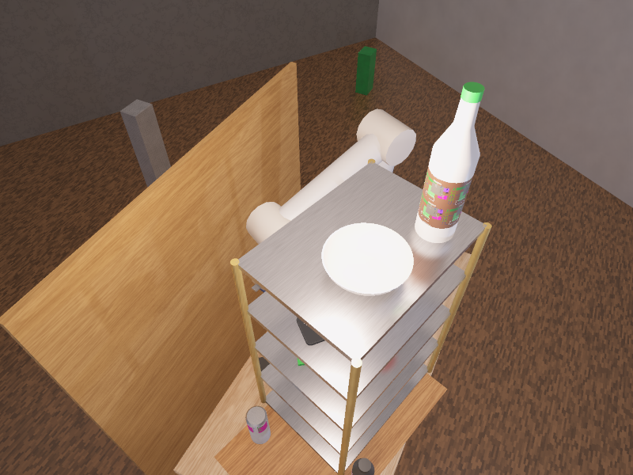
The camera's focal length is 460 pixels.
Input: Tell me whether the can at [258, 424] is closer to the camera than the bottle at [450, 171].
Output: No
Input: In terms of depth, which comes first from the camera: the surface at [416, 264] or the surface at [371, 427]?
Output: The surface at [416, 264]
Input: Would you say the bowl at [367, 259] sits under 180 centimetres away from the camera?
Output: Yes
Input: What depth does the camera see the surface at [256, 376] at? A rough figure will do. Don't use digits.
Output: One hundred seventeen centimetres
Input: Could you tell me how far apart the bowl at [367, 259] and the surface at [256, 376] really are? A rough figure will do. Don't use digits.
Output: Fifty-two centimetres
